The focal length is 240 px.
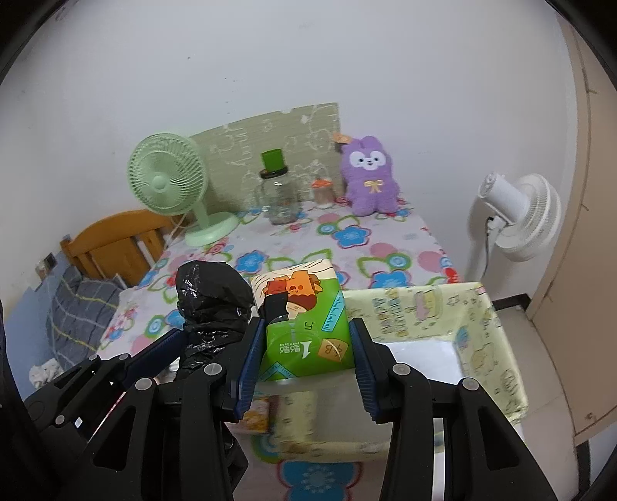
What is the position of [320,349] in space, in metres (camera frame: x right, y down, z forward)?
(0.006, 0.040, 0.107)

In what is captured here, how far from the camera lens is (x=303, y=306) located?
12.2cm

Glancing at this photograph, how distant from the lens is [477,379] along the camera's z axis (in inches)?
6.72

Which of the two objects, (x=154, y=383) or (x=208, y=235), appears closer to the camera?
(x=154, y=383)

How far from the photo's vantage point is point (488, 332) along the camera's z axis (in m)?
0.170

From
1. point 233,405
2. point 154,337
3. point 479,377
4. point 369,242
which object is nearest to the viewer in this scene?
point 233,405

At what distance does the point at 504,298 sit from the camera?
37.44 inches

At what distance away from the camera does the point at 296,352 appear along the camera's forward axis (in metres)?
0.107

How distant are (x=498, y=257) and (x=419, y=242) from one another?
2.367ft

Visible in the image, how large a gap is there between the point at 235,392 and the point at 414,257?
0.412 m

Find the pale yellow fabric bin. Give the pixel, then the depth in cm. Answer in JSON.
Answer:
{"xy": [498, 347], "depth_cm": 15.1}

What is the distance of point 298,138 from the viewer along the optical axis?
598mm

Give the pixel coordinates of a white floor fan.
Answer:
(521, 220)

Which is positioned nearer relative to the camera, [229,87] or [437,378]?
[437,378]

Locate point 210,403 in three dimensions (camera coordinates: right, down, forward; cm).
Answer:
(-3.0, 4.3, 6.0)

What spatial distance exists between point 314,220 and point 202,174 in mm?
296

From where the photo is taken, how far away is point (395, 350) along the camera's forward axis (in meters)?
0.262

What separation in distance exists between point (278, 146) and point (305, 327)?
62.5 cm

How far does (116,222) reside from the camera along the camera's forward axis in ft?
2.374
